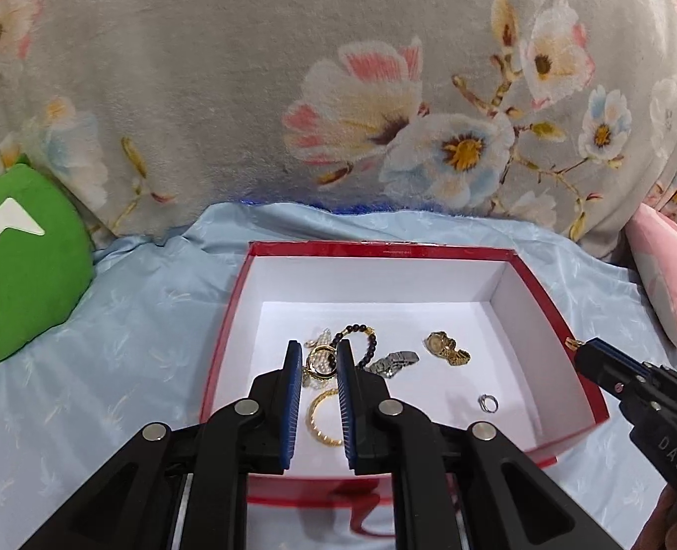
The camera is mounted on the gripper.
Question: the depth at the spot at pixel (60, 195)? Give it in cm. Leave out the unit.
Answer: 32.1

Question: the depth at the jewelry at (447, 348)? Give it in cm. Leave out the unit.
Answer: 32.2

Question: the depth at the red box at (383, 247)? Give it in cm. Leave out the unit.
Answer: 33.6

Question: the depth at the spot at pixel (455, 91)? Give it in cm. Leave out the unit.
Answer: 33.0

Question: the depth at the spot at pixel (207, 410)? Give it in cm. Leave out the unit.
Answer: 17.6

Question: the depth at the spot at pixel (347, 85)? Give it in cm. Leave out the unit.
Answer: 31.6

